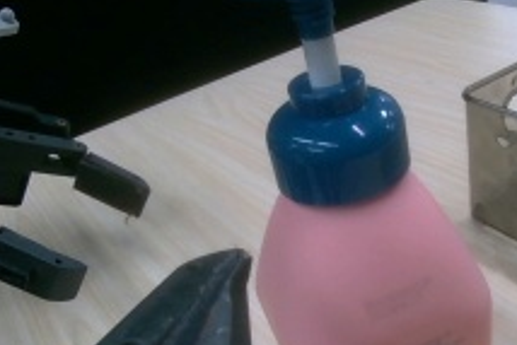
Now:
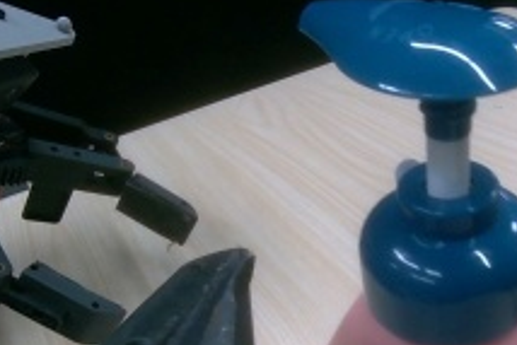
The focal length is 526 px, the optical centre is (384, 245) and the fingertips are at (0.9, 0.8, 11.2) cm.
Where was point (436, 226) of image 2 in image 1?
[320, 110]
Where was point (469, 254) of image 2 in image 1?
[348, 128]
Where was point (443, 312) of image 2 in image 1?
[332, 173]
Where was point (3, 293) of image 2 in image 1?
out of view
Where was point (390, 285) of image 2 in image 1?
[292, 161]
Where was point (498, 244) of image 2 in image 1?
[369, 121]
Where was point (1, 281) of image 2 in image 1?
out of view
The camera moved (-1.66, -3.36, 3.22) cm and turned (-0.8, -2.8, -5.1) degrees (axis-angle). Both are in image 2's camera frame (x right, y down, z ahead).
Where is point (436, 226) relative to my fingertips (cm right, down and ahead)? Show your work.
Same point in image 1: (320, 110)
Lens distortion: small
Corrected for the turn = (320, 110) rotated by (0.8, 2.8, 5.1) degrees = (358, 99)
Disparity in y = 99 − 226 = -127 px
Pixels from centre = 99 − 245 = -146 px
Depth = (focal length × move down − pixels from centre × move ahead) ÷ disparity = (526 × (-3.36) − (-146) × 3.22) ÷ (-127) = (-1767.36 − (-470.12)) ÷ (-127) = -1297.24 ÷ (-127) = 10.2 cm
Right of the camera = (x − centre x) × depth ÷ focal length = (436 − 384) × 10.2 ÷ 526 = 1.0 cm
Down from the camera = (y − centre y) × depth ÷ focal length = (226 − 245) × 10.2 ÷ 526 = -0.4 cm
Offset = (right, down, depth) − fingertips = (1.0, -0.4, 10.2) − (0.9, 0.8, 11.2) = (0.1, -1.2, -1.0) cm
If I closed now, would that point be between the fingertips? maybe
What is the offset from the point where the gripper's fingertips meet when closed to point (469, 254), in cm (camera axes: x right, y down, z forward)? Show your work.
Same point in image 1: (348, 128)
Lens distortion: small
Corrected for the turn = (348, 128) rotated by (0.8, 2.8, 5.1) degrees = (385, 119)
Disparity in y = 119 − 254 = -135 px
Pixels from centre = 119 − 245 = -126 px
Depth = (focal length × move down − pixels from centre × move ahead) ÷ disparity = (526 × (-3.36) − (-126) × 3.22) ÷ (-135) = (-1767.36 − (-405.72)) ÷ (-135) = -1361.64 ÷ (-135) = 10.1 cm
Right of the camera = (x − centre x) × depth ÷ focal length = (469 − 384) × 10.1 ÷ 526 = 1.6 cm
Down from the camera = (y − centre y) × depth ÷ focal length = (254 − 245) × 10.1 ÷ 526 = 0.2 cm
Offset = (right, down, depth) − fingertips = (1.6, 0.2, 10.1) − (0.9, 0.8, 11.2) = (0.7, -0.6, -1.1) cm
If I closed now, would that point be between the fingertips? yes
